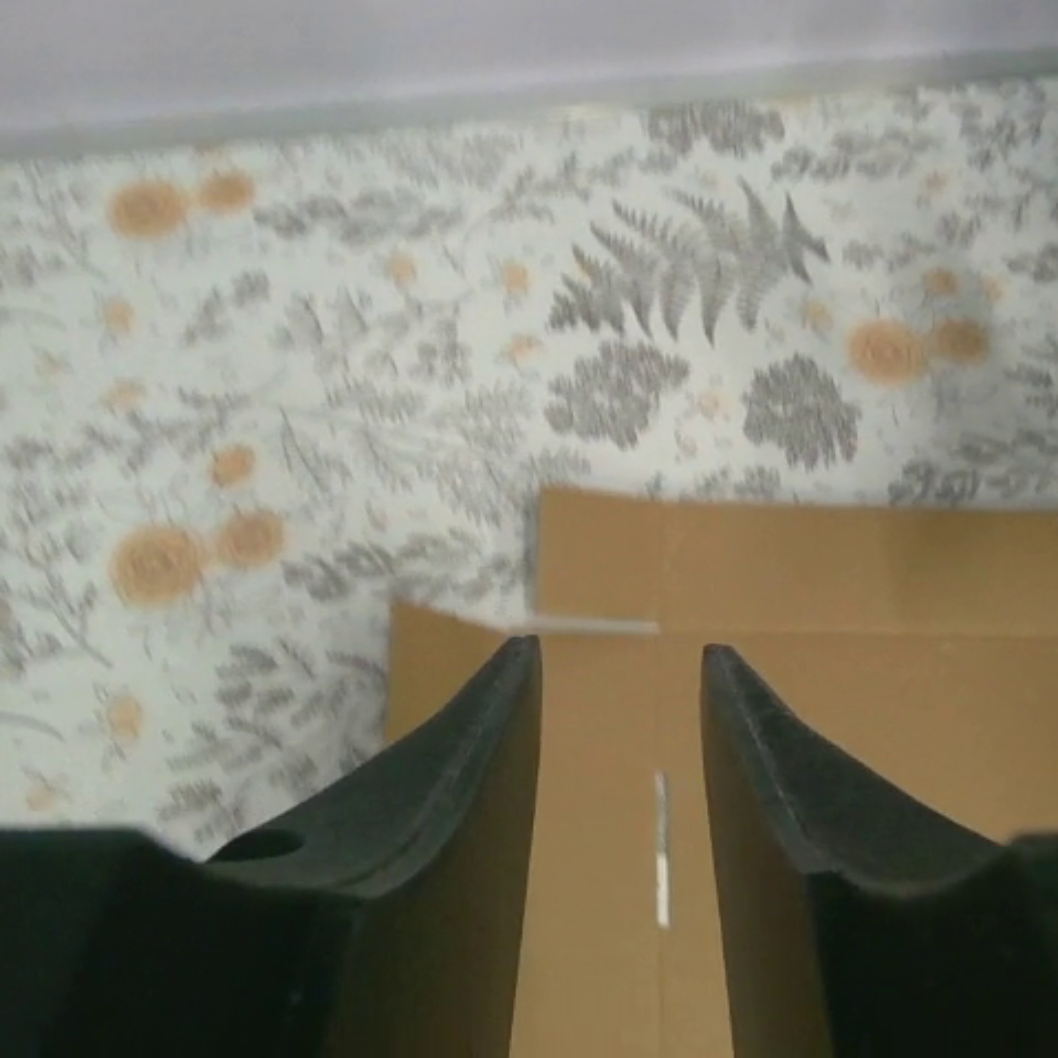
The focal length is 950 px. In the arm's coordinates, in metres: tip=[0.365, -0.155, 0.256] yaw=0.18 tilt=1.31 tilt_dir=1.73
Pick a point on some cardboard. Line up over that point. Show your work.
Cardboard: at (1015, 662)
Spot straight below the gripper: (584, 849)
Gap right in the image ≈ 0.188 m
Gap up in the image ≈ 0.080 m
Image right, in the arm's axes = (cos(yaw), sin(yaw)) = (cos(0.18), sin(0.18)) = (0.984, 0.179)
Image up, in the arm's axes = (-sin(yaw), cos(yaw)) = (-0.179, 0.984)
Move = gap right × image right + gap up × image up = 0.188 × (0.984, 0.179) + 0.080 × (-0.179, 0.984) = (0.171, 0.112) m
Target = tip + move = (0.365, -0.155) + (0.171, 0.112) = (0.536, -0.043) m
Length of the move = √(0.171² + 0.112²) = 0.204 m
Lined up before the move (within 0.02 m)? 0.204 ≥ 0.02, so no
